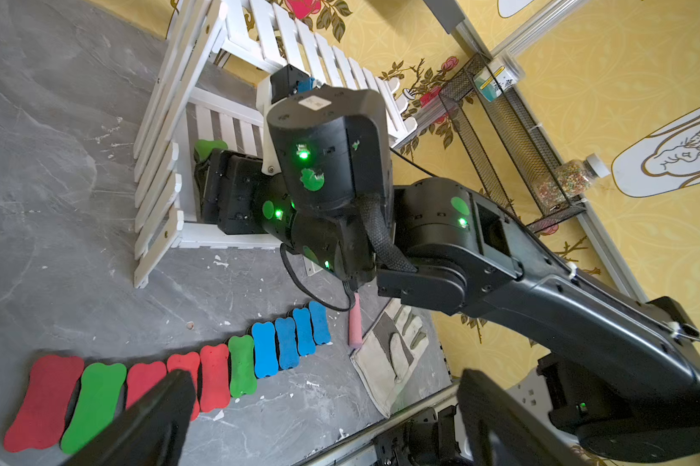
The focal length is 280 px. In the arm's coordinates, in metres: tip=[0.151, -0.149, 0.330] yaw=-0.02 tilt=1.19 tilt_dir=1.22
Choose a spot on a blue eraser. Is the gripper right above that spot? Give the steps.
Blue eraser: at (262, 329)
Spot straight below the gripper: (126, 417)
Error right in the picture ≈ 0.140 m
Error up in the picture ≈ 0.109 m
Picture right, in the arm's axes = (cos(yaw), sin(yaw)) = (cos(-0.02), sin(-0.02)) = (1.000, -0.020)
Picture up, in the arm's axes = (-sin(yaw), cos(yaw)) = (0.020, 1.000)
Move = error right · picture right + error up · picture up = 0.140 · (1.000, -0.020) + 0.109 · (0.020, 1.000) = (0.142, 0.106) m
Target = tip + move = (0.151, -0.149) + (0.142, 0.106) = (0.293, -0.043) m
Distance to move = √(0.142² + 0.106²) = 0.177 m
Lined up (within 0.02 m)? 0.177 ≥ 0.02, so no
